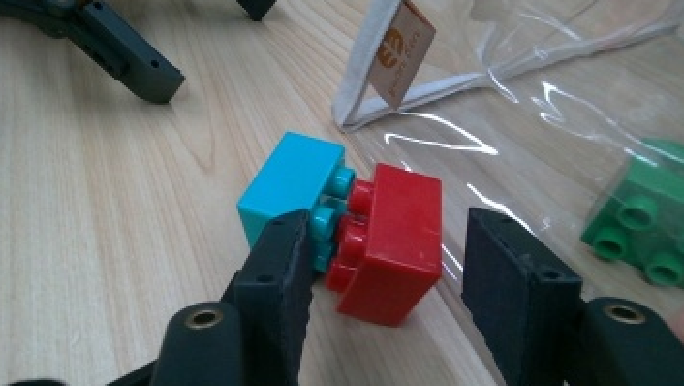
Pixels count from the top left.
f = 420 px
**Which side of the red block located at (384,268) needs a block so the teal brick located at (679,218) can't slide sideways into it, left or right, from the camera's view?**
right

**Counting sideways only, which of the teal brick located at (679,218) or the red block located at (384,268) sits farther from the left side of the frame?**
the teal brick

